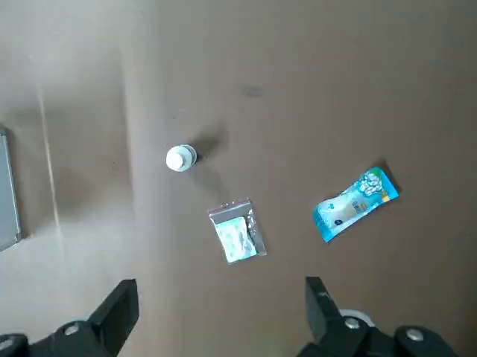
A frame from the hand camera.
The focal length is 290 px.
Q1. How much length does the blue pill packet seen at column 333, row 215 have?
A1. 17.1 cm

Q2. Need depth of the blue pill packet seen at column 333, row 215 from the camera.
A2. 59.1 cm

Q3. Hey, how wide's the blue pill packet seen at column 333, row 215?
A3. 6.6 cm

